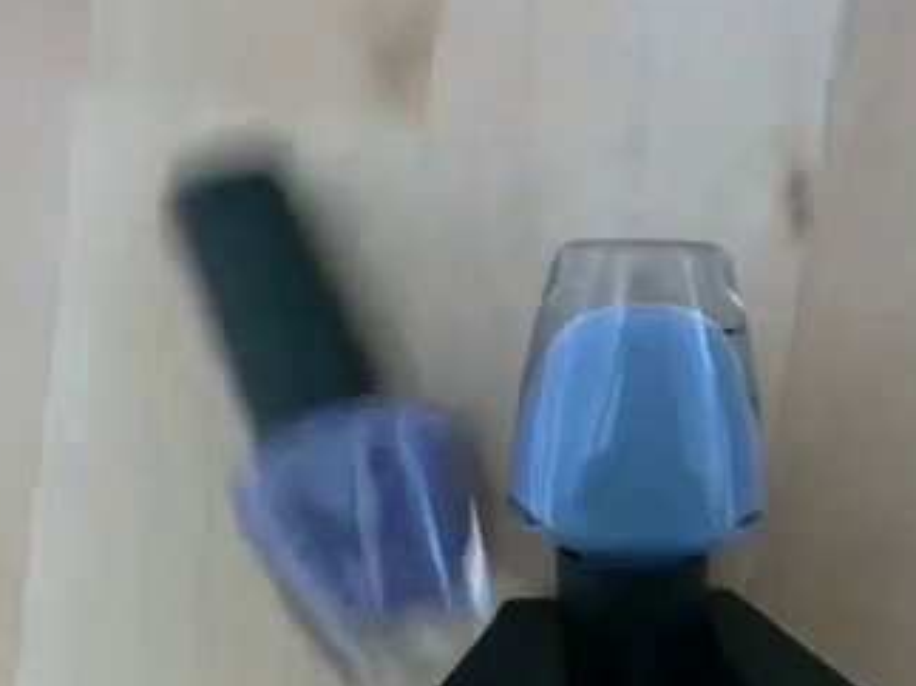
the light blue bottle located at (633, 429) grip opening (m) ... 0.02
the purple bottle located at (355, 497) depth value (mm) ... 102
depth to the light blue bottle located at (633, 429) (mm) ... 80
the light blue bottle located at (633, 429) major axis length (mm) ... 31
